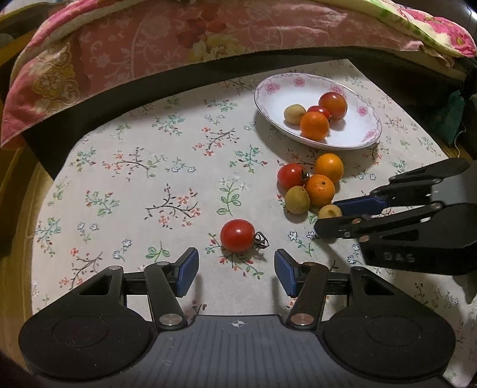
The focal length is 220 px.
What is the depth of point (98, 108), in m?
0.276
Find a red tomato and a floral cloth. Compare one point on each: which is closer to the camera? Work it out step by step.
Red tomato: pixel (237, 233), depth ≈ 17.6 cm
Floral cloth: pixel (151, 185), depth ≈ 22.8 cm
Comparison: 17.6 < 22.8
Closer: red tomato
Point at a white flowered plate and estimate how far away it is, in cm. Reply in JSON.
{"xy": [280, 90], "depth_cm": 31.0}
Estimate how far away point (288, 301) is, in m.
0.166
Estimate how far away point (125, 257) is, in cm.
18.2
